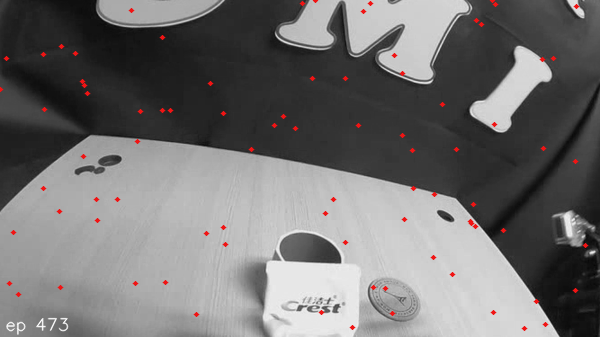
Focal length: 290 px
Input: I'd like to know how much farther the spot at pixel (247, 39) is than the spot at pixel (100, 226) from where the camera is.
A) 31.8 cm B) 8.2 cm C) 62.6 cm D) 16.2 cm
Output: D
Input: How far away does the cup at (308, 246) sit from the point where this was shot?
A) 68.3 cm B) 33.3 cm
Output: B
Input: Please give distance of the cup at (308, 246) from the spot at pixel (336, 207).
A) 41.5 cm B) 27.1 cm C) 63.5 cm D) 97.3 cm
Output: B
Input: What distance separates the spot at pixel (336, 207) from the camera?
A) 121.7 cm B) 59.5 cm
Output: B
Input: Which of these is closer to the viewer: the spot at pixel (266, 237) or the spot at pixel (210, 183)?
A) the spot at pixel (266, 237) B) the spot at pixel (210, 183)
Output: A
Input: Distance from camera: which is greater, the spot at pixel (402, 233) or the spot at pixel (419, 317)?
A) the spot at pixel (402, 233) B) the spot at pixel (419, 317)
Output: A
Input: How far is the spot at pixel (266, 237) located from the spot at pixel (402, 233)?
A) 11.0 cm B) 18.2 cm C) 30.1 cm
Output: C
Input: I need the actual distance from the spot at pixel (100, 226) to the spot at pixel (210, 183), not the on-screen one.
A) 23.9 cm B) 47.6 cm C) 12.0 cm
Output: A
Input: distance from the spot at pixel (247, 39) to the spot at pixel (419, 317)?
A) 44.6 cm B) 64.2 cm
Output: B
